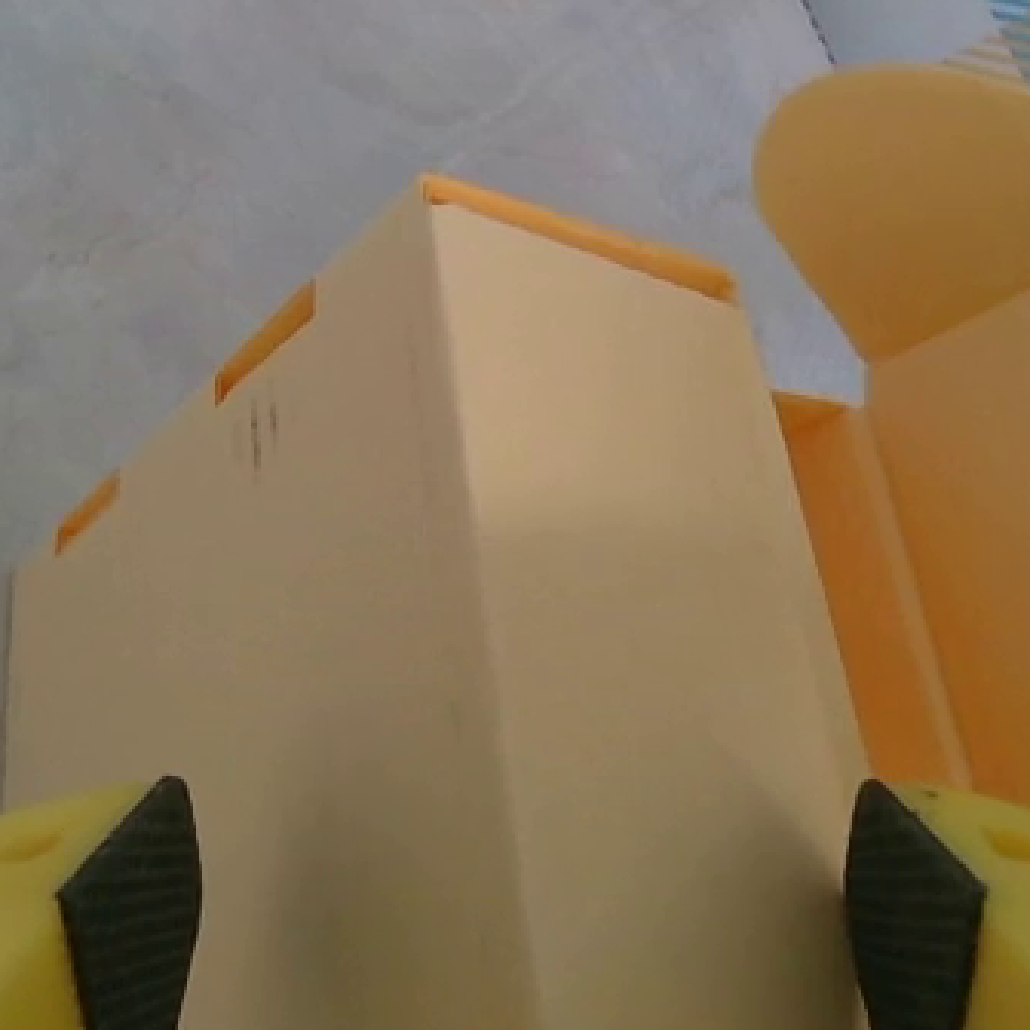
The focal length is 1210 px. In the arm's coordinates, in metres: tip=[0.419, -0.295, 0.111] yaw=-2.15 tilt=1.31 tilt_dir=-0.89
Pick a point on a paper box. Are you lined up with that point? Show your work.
Paper box: pixel (470, 636)
Going straight down, the gripper lands at: (523, 848)
Gap right in the image ≈ -0.015 m
Gap up in the image ≈ 0.009 m
Image right, in the arm's axes = (cos(yaw), sin(yaw)) = (cos(-2.15), sin(-2.15)) = (-0.547, -0.837)
Image up, in the arm's axes = (-sin(yaw), cos(yaw)) = (0.837, -0.547)
Move = gap right × image right + gap up × image up = -0.015 × (-0.547, -0.837) + 0.009 × (0.837, -0.547) = (0.016, 0.008) m
Goal = tip + move = (0.419, -0.295) + (0.016, 0.008) = (0.435, -0.287) m
Length of the move = √(0.016² + 0.008²) = 0.018 m
Lined up (within 0.02 m)? 0.018 < 0.02, so yes
